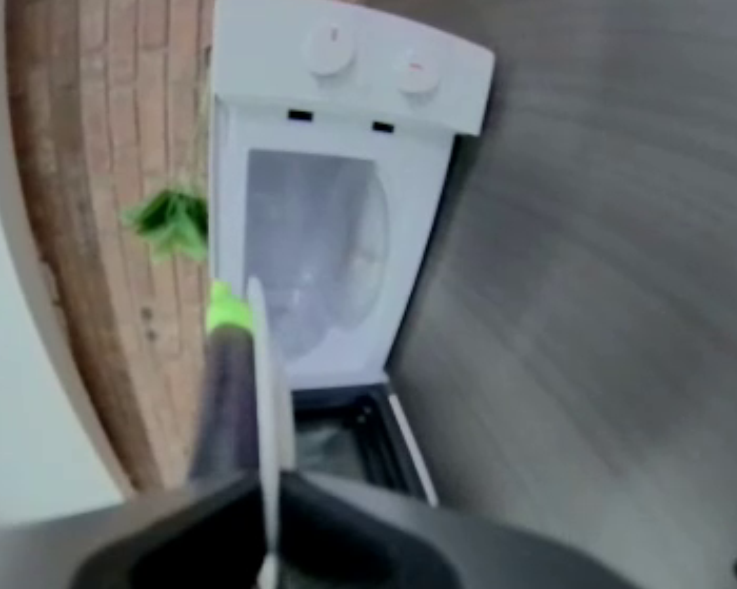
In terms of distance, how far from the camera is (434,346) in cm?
38.0

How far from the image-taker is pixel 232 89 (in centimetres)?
19.8

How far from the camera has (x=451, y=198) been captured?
1.161 ft

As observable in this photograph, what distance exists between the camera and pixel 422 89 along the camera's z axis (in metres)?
0.245

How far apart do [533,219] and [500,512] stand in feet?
0.850

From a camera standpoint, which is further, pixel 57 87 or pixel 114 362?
pixel 114 362

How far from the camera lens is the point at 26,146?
359 mm

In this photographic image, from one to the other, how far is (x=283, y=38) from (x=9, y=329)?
0.756 meters

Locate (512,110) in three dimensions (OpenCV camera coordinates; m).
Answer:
(0.135, -0.162, 0.271)

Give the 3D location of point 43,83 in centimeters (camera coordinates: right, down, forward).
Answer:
(-55.2, -42.3, 32.9)

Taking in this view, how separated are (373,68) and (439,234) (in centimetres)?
19.5

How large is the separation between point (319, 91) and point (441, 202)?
192 millimetres

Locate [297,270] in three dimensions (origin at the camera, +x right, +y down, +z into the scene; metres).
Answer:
(-0.132, -0.048, 0.600)

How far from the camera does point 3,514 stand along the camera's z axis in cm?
63.5

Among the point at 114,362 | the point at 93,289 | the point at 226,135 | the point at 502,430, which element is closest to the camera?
the point at 226,135

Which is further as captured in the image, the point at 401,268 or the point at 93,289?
the point at 93,289

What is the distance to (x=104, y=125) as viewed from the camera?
1.391ft

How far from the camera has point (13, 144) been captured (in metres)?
0.342

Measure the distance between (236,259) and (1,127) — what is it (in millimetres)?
545

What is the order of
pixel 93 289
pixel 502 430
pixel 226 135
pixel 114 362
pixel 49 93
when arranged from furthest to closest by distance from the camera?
pixel 114 362
pixel 93 289
pixel 49 93
pixel 502 430
pixel 226 135

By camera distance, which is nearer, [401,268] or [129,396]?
[401,268]

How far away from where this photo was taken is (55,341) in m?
0.492

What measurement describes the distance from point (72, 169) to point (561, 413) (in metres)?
0.814
